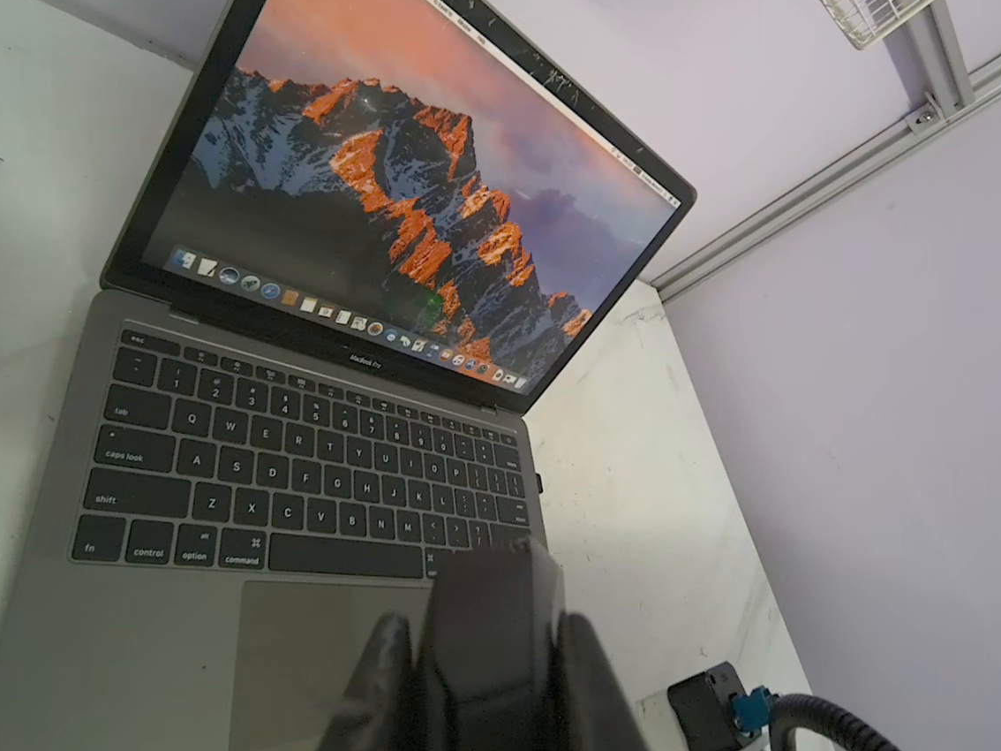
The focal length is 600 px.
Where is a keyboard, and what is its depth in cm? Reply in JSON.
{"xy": [253, 466], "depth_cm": 30.2}
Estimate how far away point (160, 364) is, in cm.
29.2
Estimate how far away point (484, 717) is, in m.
0.07
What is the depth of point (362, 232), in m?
0.33
